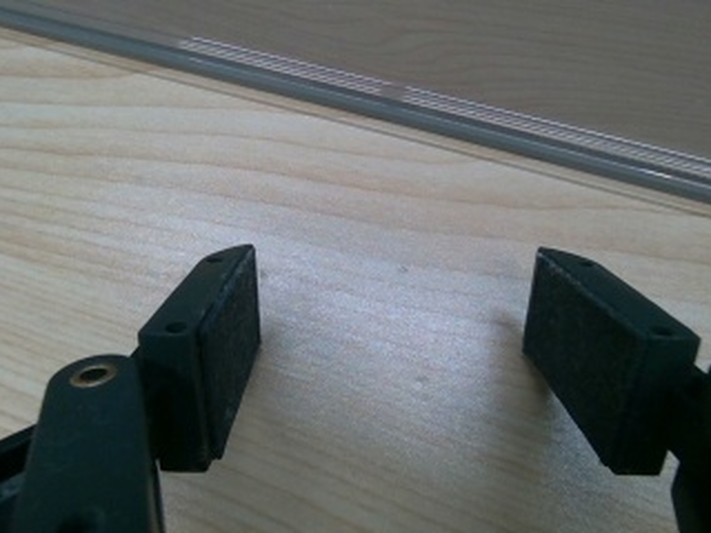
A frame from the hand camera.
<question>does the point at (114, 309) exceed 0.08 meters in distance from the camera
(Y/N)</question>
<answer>Y</answer>
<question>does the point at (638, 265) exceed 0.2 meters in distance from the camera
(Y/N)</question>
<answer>N</answer>
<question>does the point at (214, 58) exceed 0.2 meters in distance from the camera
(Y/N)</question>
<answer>N</answer>
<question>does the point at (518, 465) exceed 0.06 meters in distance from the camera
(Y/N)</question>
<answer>Y</answer>
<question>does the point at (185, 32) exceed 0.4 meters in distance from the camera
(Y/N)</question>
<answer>N</answer>
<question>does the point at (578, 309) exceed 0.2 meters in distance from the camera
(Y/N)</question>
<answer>N</answer>
